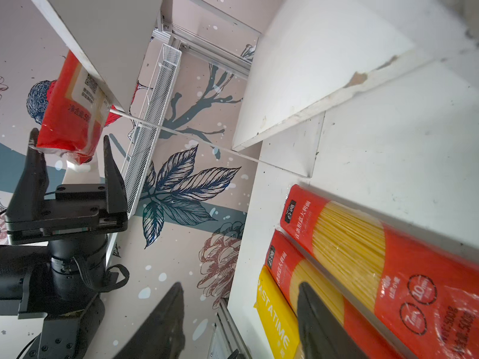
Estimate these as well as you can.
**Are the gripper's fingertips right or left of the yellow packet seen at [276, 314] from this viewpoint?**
left

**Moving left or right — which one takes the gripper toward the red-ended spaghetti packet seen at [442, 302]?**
right

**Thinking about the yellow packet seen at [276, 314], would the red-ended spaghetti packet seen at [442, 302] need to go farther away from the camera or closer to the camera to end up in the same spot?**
farther

